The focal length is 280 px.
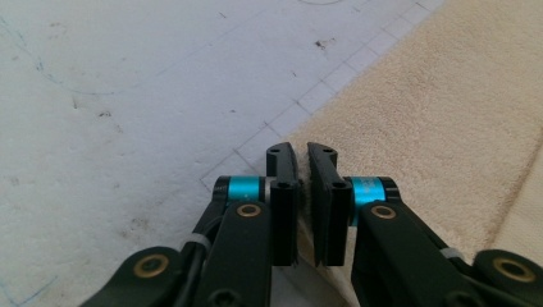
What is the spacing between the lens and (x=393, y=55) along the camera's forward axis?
15.6cm

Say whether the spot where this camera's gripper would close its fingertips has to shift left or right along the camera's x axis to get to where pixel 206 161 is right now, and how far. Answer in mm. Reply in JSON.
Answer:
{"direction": "left", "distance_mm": 37}

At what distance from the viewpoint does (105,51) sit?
139mm

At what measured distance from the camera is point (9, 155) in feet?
0.366

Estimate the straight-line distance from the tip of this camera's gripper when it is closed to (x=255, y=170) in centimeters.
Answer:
1.6

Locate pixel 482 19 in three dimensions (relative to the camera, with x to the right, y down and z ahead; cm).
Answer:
(13.5, -8.6, 17.7)

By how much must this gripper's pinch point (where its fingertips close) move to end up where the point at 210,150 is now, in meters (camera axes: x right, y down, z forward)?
(-0.036, -0.009, 0.006)

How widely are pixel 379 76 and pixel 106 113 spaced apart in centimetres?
13.6

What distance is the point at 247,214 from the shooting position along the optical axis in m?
0.069

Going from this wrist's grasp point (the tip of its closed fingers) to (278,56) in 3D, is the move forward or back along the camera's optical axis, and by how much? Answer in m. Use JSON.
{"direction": "forward", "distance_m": 0.034}

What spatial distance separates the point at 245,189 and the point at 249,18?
11.7 cm

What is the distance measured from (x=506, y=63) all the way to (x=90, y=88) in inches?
8.87

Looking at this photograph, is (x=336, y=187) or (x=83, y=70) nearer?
(x=336, y=187)

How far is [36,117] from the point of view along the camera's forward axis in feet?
0.393

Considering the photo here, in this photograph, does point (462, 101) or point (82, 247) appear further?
point (462, 101)

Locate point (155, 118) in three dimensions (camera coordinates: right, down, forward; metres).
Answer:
(-0.052, -0.016, 0.125)

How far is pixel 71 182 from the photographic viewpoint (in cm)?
10.9

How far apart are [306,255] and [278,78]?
88mm

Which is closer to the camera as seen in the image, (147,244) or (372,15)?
(147,244)

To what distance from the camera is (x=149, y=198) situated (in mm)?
109

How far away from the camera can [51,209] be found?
0.104 metres

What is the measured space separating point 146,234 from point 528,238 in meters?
0.155

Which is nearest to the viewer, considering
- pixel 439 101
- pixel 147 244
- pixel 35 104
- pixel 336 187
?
pixel 336 187

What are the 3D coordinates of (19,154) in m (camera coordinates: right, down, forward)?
(-0.102, 0.000, 0.112)

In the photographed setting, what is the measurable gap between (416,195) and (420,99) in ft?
0.205

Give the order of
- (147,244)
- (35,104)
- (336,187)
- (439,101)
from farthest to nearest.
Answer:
(439,101), (35,104), (147,244), (336,187)

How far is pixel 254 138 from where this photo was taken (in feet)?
0.408
